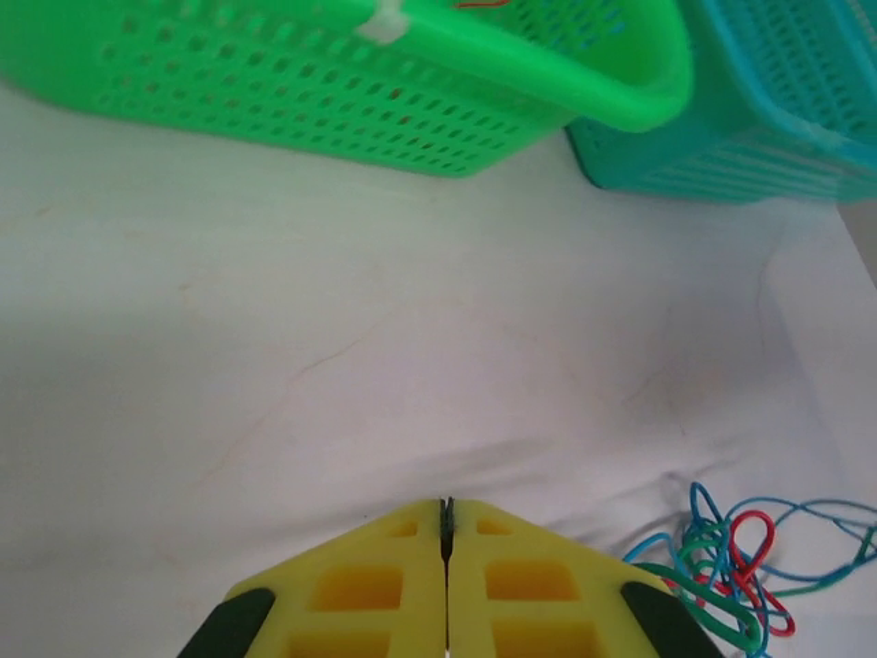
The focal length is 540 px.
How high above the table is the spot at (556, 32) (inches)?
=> 2.2
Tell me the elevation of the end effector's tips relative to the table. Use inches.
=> 3.4
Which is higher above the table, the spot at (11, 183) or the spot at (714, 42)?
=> spot at (714, 42)
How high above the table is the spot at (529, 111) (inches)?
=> 2.7
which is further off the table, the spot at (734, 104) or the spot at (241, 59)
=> spot at (734, 104)
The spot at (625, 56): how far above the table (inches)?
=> 3.2
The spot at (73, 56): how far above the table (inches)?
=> 1.5
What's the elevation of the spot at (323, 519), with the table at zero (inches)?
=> 0.0
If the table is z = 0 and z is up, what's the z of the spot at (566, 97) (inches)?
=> 3.7
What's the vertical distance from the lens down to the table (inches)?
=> 6.6
